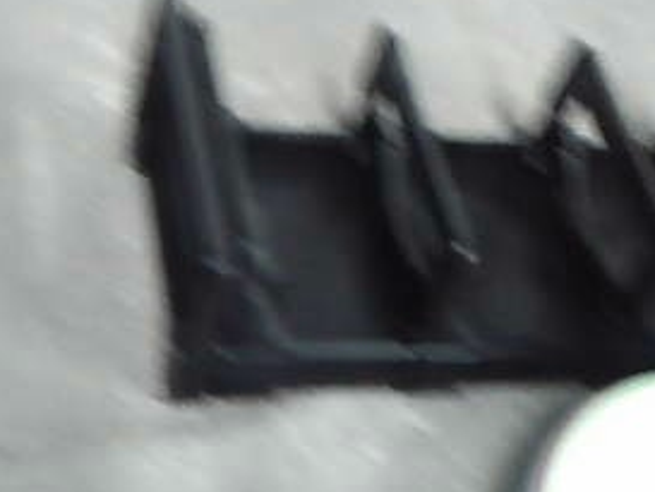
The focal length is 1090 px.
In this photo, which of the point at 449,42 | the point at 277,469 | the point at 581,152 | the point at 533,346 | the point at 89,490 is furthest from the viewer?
the point at 449,42

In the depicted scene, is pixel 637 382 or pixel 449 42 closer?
pixel 637 382

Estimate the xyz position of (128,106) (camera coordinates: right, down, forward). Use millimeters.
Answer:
(-82, -57, 455)

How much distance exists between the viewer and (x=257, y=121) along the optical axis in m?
0.47

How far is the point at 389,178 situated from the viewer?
0.44 m

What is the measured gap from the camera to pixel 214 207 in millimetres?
327

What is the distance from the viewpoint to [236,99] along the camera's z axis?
1.565 feet

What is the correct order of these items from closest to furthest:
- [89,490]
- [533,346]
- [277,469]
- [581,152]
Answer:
1. [89,490]
2. [277,469]
3. [533,346]
4. [581,152]

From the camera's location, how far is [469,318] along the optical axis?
42.3 cm

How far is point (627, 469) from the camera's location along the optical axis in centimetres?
40.0

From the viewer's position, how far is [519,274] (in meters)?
0.45

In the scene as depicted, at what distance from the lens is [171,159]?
37.1cm

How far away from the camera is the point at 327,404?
39.2 cm

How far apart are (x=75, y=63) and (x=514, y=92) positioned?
208mm

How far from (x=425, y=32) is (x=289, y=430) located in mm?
242

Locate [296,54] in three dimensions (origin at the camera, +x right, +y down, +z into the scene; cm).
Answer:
(-1.4, -8.7, 50.6)

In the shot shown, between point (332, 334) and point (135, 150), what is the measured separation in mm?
108

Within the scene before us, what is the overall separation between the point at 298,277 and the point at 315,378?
46mm

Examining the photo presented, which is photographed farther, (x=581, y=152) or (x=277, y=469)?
(x=581, y=152)

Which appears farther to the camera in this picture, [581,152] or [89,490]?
[581,152]

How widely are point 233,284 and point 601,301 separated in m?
0.18

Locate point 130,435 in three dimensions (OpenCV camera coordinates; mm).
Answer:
(-66, 64, 360)

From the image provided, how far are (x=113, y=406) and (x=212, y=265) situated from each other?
0.08 meters
